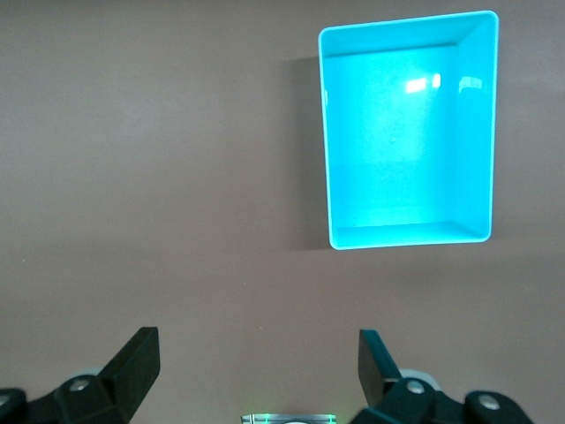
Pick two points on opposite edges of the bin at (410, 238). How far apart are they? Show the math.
Real span ≈ 25.8 cm
Opposite edges: (324, 135), (495, 126)
Span in the image = √((495 - 324)² + (135 - 126)²) = 171 px
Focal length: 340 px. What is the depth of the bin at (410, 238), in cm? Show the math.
Depth = focal length × real span / span in the image = 340 × 25.8 / 171 = 51.3 cm
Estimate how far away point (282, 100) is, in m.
0.589
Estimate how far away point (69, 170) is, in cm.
63.9
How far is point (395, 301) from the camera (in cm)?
64.3
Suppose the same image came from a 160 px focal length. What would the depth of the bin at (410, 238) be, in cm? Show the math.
Depth = focal length × real span / span in the image = 160 × 25.8 / 171 = 24.1 cm
